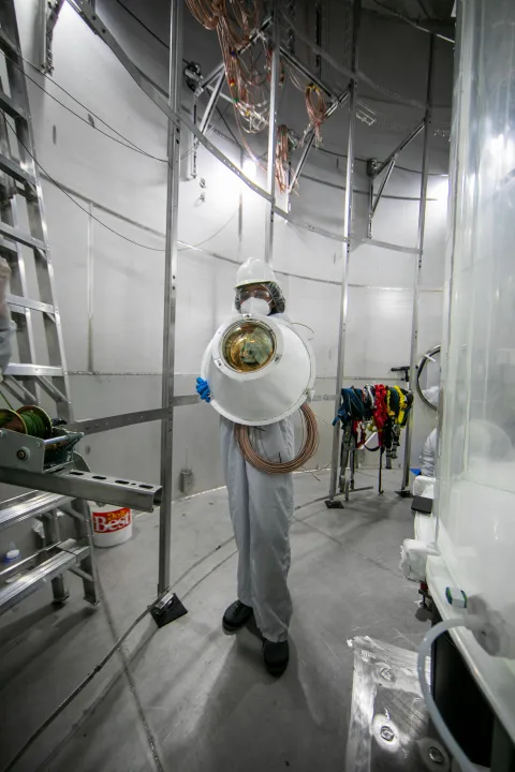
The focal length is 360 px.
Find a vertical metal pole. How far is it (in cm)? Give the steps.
Location: (418, 266)
Opposite edges: (406, 494), (431, 34)
Span in pixels = √((431 − 406)² + (494 − 34)²) = 461 px
True span ≈ 441.9 cm
Depth = focal length × true span / span in pixels = 360 × 441.9 / 461 = 345.1 cm
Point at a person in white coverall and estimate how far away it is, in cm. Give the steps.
Location: (261, 499)
Opposite edges: (251, 257), (270, 672)
Span in pixels = √((270 − 251)² + (672 − 257)²) = 415 px
True span ≈ 174.6 cm
Depth = focal length × true span / span in pixels = 360 × 174.6 / 415 = 151.5 cm
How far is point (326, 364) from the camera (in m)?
4.117
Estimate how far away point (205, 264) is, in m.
3.112
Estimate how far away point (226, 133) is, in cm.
324.1
